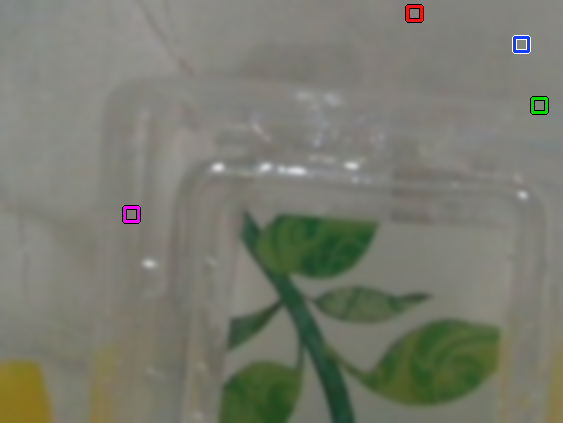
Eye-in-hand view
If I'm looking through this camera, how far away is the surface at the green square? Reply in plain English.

Roughly 0.116m.

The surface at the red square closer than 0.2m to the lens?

yes

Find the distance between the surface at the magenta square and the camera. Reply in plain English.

Maybe 0.119m.

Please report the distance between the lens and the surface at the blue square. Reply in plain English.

0.114m from the camera.

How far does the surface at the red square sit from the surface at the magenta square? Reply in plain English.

0.064m or so.

